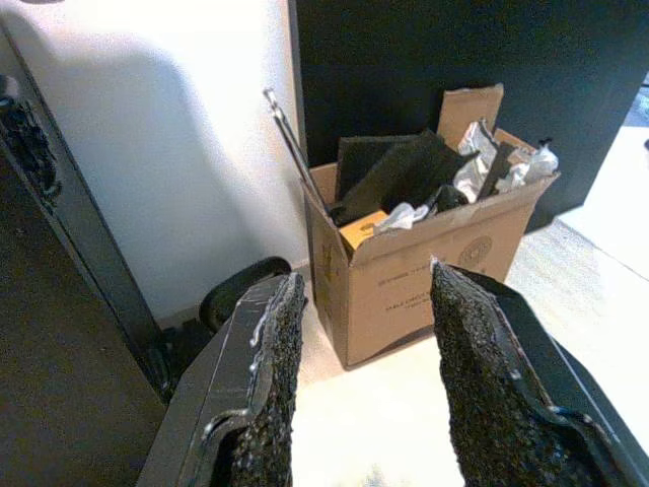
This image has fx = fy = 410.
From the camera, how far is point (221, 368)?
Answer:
6.9 cm or so.
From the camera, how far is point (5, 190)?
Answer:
34.1 cm or so.
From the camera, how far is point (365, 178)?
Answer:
72.2 cm or so.
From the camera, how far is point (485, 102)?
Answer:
83.9 cm or so.
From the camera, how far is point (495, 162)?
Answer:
72.8 cm or so.
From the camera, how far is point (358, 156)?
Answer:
79.6 cm or so.
